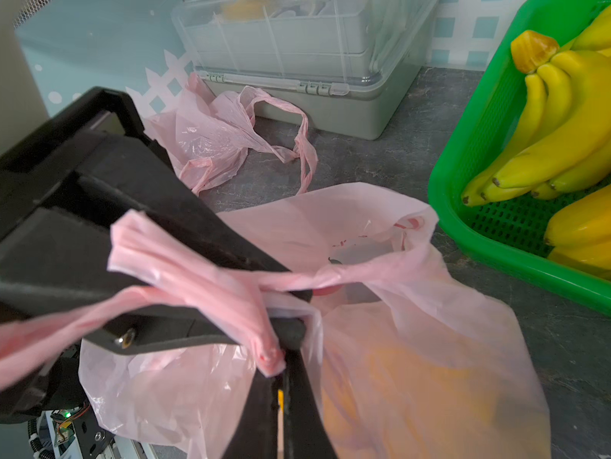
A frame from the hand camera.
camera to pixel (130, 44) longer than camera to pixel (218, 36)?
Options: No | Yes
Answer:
Yes
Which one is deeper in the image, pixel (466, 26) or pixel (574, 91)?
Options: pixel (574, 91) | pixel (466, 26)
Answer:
pixel (466, 26)
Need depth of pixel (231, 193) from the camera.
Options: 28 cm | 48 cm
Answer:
48 cm
